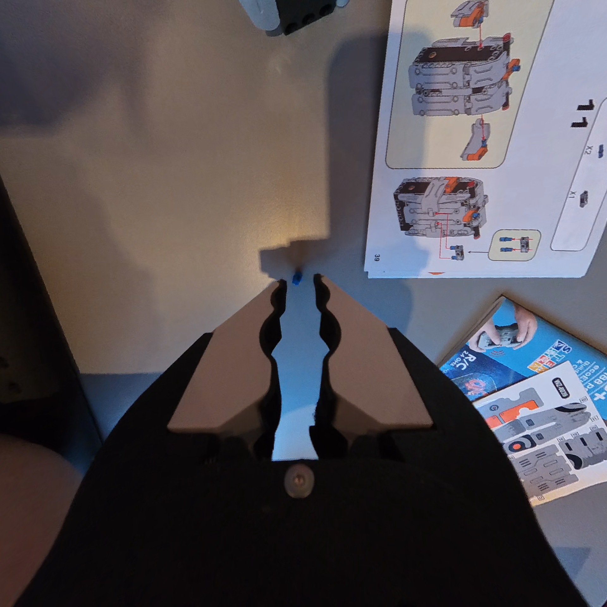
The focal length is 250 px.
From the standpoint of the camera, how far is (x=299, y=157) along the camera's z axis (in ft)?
0.448

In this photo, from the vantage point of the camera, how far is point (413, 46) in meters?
0.113

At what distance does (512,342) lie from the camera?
16.3cm

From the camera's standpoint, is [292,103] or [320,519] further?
[292,103]

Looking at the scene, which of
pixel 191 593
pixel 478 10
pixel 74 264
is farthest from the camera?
pixel 74 264

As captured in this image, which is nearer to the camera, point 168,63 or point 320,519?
point 320,519

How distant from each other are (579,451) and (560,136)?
223 millimetres

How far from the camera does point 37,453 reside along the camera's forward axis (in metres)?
0.197

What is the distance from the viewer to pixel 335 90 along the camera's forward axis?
12.5 centimetres

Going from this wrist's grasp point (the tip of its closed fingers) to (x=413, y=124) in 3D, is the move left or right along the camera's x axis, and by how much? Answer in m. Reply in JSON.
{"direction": "right", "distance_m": 0.056}

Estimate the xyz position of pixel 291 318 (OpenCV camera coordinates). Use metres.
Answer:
(-0.008, 0.010, 0.173)

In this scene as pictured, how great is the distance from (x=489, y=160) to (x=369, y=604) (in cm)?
17.2

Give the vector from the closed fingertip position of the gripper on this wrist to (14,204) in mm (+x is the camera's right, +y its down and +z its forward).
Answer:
(-175, -47, 2)

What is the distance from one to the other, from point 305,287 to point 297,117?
0.091 metres

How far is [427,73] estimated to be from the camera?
117mm

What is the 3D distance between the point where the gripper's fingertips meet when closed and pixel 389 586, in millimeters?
128

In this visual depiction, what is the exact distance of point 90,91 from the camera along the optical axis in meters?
0.131

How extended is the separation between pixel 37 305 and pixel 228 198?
152mm

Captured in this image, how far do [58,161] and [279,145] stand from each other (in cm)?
12.7

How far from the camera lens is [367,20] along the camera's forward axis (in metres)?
0.115

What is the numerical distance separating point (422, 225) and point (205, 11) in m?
0.147

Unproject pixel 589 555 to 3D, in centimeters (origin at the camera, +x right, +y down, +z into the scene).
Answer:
(27.3, 24.1, 24.4)

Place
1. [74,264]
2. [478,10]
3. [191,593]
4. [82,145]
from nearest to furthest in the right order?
[191,593] < [478,10] < [82,145] < [74,264]

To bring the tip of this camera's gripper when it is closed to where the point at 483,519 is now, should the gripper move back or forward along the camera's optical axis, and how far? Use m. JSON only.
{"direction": "back", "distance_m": 0.108}

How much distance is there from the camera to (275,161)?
0.138m

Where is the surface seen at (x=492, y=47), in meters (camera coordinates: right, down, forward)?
(0.083, -0.113, 0.112)

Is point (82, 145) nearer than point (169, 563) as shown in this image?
No
